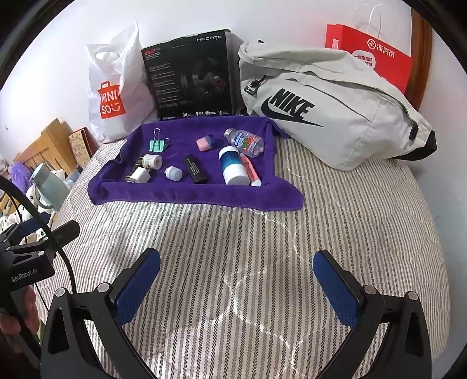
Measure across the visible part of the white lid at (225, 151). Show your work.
Real size ≈ 3.2 cm
Edges: (218, 154), (236, 148)
Apparent size = sqrt((236 - 218)^2 + (154 - 148)^2) = 19 px
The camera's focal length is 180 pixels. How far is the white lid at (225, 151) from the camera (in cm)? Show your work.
Depth = focal length * real size / apparent size = 180 * 3.2 / 19 = 30.3 cm
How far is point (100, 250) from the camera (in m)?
0.235
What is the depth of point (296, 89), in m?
0.273
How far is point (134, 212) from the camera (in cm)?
27.7
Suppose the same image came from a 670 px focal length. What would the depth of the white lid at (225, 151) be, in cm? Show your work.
Depth = focal length * real size / apparent size = 670 * 3.2 / 19 = 112.8 cm
